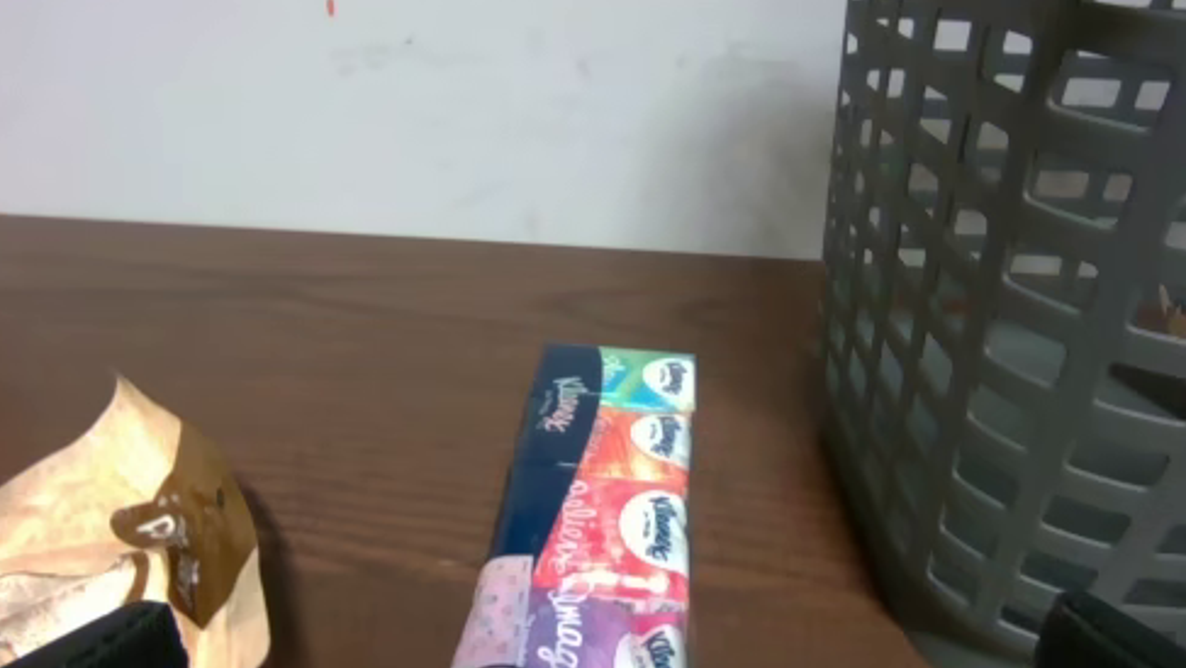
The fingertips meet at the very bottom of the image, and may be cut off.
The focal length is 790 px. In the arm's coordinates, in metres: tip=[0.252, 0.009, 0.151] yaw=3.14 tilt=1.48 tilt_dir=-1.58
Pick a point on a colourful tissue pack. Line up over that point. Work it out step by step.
Colourful tissue pack: pixel (590, 588)
Where the gripper would land: below the image
Offset right in the image ≈ 0.014 m
Offset up in the image ≈ 0.109 m
Image right, in the arm's axes = (cos(yaw), sin(yaw)) = (cos(3.14), sin(3.14)) = (-1.000, 0.002)
Image up, in the arm's axes = (-sin(yaw), cos(yaw)) = (-0.002, -1.000)
Move = offset right × image right + offset up × image up = 0.014 × (-1.000, 0.002) + 0.109 × (-0.002, -1.000) = (-0.014, -0.109) m
Goal = tip + move = (0.252, 0.009) + (-0.014, -0.109) = (0.238, -0.100) m
Length of the move = √((-0.014)² + (-0.109)²) = 0.110 m
Lined up to begin with (within 0.02 m)? 0.110 ≥ 0.02, so no
